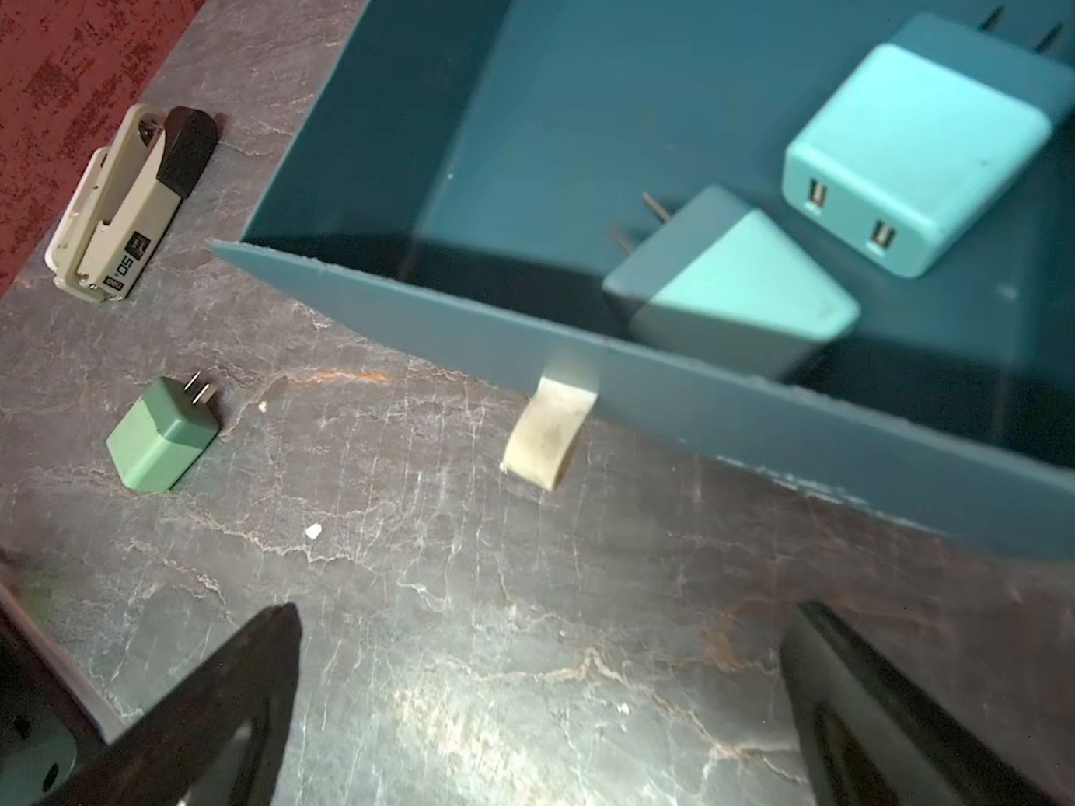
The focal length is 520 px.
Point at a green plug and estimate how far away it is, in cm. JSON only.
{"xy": [165, 431], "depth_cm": 27.8}
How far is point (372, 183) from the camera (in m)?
0.17
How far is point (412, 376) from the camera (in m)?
0.27
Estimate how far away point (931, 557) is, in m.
0.17
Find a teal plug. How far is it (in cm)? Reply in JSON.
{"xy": [720, 292], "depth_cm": 12.3}
